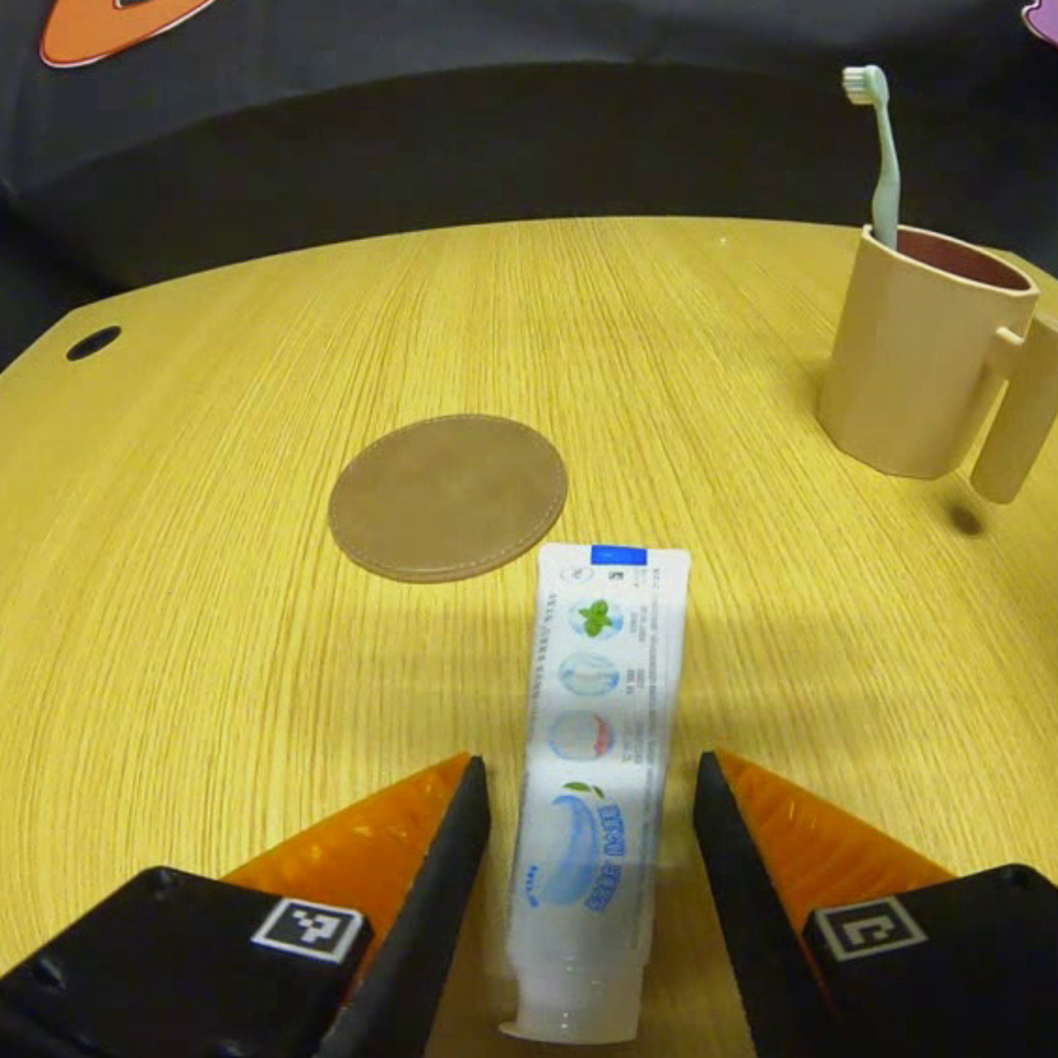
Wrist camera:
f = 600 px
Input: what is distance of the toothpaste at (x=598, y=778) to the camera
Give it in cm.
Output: About 13.2 cm.
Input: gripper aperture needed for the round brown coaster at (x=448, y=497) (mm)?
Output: About 96 mm across.
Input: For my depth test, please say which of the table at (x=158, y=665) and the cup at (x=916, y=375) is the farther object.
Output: The cup, I'd say.
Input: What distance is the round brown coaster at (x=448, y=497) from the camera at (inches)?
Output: Depth: 8.8 in.
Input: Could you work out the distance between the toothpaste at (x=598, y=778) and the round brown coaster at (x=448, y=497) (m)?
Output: The distance is about 0.136 m.
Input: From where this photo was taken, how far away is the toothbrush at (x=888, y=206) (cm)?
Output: About 17.7 cm from the camera.
